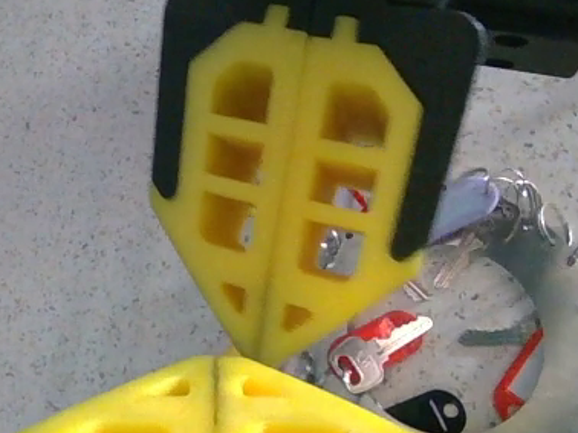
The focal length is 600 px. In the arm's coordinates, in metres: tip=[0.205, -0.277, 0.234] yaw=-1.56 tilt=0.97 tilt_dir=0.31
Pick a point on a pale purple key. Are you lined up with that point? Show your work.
Pale purple key: at (468, 210)
Going straight down, the gripper lands at: (408, 430)
Offset right in the image ≈ 0.042 m
Offset up in the image ≈ 0.101 m
Image right, in the arm's axes = (cos(yaw), sin(yaw)) = (cos(-1.56), sin(-1.56)) = (0.011, -1.000)
Image up, in the arm's axes = (-sin(yaw), cos(yaw)) = (1.000, 0.011)
Move = offset right × image right + offset up × image up = 0.042 × (0.011, -1.000) + 0.101 × (1.000, 0.011) = (0.101, -0.041) m
New position = tip + move = (0.205, -0.277) + (0.101, -0.041) = (0.306, -0.318) m
Distance to move = √(0.101² + (-0.041)²) = 0.109 m
Lined up (within 0.02 m)? 0.109 ≥ 0.02, so no
